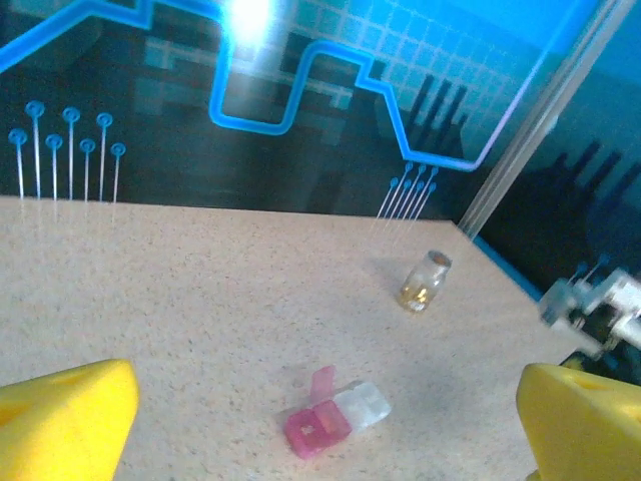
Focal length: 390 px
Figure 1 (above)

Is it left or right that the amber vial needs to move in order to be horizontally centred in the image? left
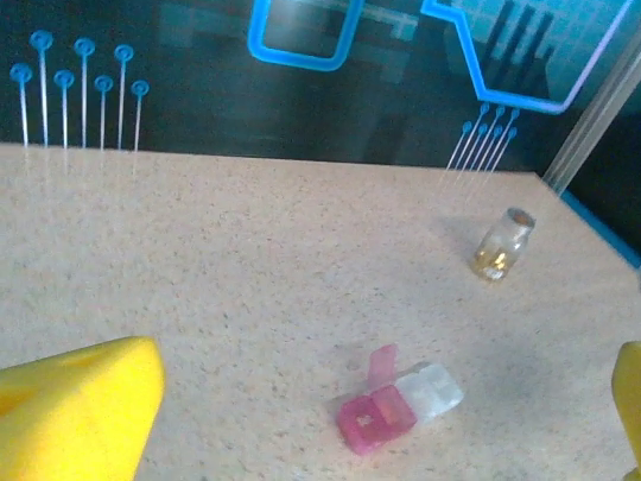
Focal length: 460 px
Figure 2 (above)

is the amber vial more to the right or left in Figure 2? right
